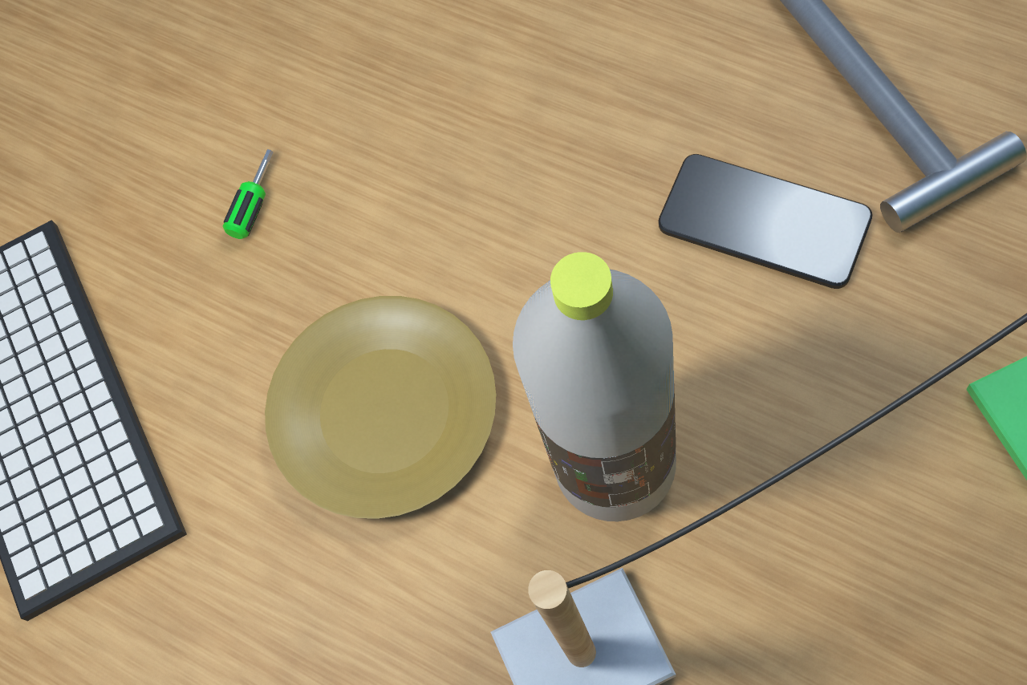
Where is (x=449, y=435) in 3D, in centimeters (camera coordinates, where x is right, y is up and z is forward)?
(-4.7, -6.8, 90.6)

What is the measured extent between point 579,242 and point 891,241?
23.5cm

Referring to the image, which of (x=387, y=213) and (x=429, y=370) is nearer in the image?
(x=429, y=370)

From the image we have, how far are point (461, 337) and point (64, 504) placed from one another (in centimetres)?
32.0

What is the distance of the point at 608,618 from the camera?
2.732 feet

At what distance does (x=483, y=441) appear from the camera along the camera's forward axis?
0.887 m

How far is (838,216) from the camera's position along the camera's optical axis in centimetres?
93.0

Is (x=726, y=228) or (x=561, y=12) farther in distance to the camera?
(x=561, y=12)

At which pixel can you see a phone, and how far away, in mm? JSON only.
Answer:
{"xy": [766, 220], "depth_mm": 937}

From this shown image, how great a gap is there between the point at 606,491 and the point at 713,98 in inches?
14.42

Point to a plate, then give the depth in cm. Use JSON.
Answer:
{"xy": [380, 407], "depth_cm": 92.5}

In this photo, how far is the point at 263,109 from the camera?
104.6 cm

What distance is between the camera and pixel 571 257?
23.97 inches

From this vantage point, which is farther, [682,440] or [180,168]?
[180,168]

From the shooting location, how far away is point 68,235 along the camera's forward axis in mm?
1024

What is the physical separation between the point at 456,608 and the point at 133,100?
0.531m

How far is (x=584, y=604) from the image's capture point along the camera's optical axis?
2.751 feet

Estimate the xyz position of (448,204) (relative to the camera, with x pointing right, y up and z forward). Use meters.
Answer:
(-0.052, 0.111, 0.988)

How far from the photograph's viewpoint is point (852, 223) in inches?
36.49
